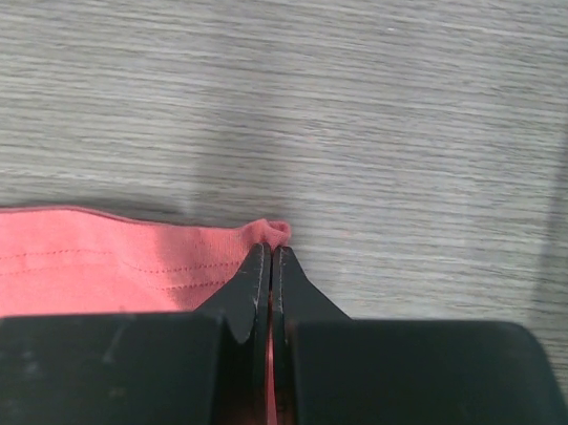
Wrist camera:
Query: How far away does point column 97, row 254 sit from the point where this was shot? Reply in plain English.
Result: It's 14.8 centimetres away.
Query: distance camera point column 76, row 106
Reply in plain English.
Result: The camera is 14.1 centimetres from point column 76, row 106.
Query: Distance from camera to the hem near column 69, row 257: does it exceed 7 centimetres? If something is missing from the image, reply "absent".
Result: yep
